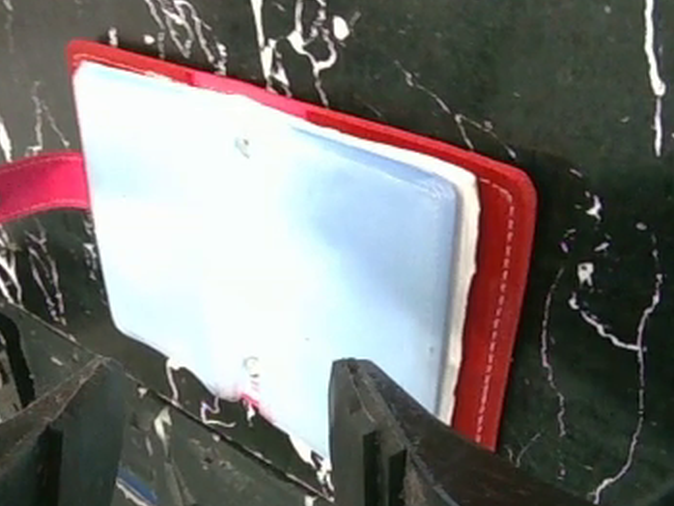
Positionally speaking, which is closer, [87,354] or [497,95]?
[497,95]

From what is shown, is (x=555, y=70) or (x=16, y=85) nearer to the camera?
(x=555, y=70)

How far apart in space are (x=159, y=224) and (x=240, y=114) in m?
0.056

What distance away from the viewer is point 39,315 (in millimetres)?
347

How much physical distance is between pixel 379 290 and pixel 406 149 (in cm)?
3.4

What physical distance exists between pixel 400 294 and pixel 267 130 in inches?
2.04

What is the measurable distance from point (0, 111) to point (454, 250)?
8.47 inches

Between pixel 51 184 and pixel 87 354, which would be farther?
pixel 87 354

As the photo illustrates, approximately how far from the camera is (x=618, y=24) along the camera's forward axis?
13.0 cm

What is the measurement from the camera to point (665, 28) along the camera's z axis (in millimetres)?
126

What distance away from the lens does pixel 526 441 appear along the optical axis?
0.176 m

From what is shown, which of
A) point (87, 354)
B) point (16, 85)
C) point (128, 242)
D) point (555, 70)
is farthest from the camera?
point (87, 354)

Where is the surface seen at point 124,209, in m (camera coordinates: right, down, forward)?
(-0.068, -0.014, 0.239)

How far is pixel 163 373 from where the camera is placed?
28.3cm

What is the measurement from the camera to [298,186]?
0.187 m

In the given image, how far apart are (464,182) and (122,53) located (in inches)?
4.76

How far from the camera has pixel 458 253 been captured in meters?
0.161

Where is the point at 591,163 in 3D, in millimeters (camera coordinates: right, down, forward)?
(46, -16, 142)

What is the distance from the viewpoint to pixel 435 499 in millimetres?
79

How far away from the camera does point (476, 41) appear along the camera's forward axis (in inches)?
5.84

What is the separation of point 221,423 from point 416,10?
0.168m

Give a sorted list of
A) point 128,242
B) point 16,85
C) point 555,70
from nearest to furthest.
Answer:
point 555,70
point 128,242
point 16,85

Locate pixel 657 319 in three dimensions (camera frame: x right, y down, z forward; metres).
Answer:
(0.058, 0.012, 0.144)
